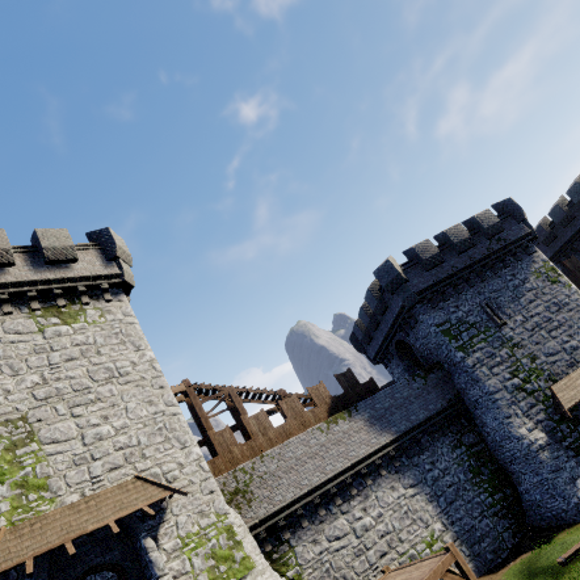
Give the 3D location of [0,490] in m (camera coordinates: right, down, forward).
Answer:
(-9.26, 6.45, 12.85)

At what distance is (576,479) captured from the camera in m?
20.2

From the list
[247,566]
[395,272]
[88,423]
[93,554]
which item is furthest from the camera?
[395,272]

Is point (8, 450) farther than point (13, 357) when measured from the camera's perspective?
No

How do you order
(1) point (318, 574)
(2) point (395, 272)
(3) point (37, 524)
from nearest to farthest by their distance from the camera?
(3) point (37, 524), (1) point (318, 574), (2) point (395, 272)

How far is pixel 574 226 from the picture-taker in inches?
1416

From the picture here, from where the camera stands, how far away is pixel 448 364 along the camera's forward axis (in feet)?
82.4

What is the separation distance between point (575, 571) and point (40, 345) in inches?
895

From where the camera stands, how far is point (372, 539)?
1874 centimetres

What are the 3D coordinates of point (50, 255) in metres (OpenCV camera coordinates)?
(-10.65, -1.42, 19.05)

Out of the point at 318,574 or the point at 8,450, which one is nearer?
the point at 8,450

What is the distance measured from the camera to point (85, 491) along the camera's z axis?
13882 mm

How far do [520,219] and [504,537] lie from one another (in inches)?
773

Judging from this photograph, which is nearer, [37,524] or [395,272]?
[37,524]

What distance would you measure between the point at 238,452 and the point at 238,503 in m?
2.59

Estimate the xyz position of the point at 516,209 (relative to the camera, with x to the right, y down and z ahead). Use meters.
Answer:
(15.15, -5.20, 28.76)

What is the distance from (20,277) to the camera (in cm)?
1798

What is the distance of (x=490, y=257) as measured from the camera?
89.5ft

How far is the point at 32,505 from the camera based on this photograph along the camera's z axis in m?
12.9

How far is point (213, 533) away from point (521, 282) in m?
23.3

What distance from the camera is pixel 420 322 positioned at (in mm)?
26012

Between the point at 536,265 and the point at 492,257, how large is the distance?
9.96ft

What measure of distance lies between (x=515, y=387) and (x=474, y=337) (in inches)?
139
